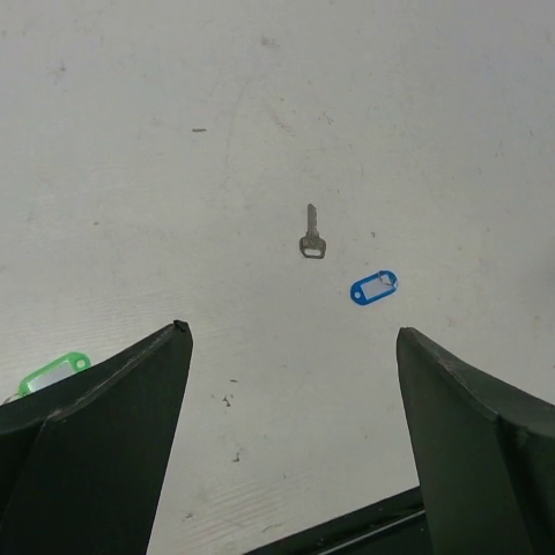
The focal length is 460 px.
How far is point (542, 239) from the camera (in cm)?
48.3
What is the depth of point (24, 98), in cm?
36.7
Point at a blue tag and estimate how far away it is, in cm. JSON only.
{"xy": [382, 283], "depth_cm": 41.4}
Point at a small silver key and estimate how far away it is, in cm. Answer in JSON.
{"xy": [312, 245], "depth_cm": 40.4}
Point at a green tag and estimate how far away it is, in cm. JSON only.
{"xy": [60, 364], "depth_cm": 32.4}
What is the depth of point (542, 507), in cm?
5.8
